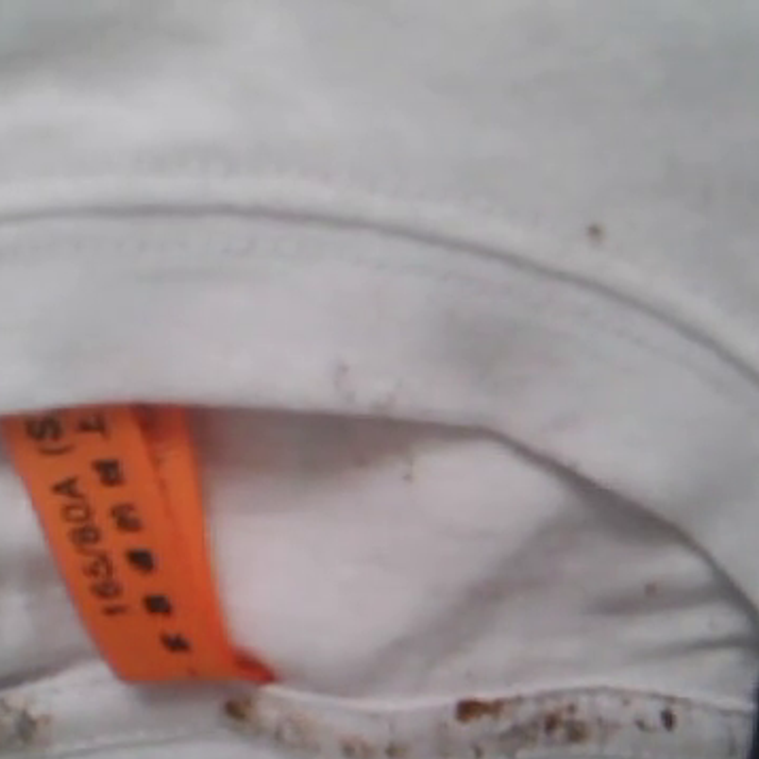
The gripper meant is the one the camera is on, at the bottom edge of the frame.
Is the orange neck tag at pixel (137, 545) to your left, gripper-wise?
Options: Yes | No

Yes

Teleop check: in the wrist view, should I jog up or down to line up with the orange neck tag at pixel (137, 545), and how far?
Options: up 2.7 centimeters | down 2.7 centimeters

up 2.7 centimeters

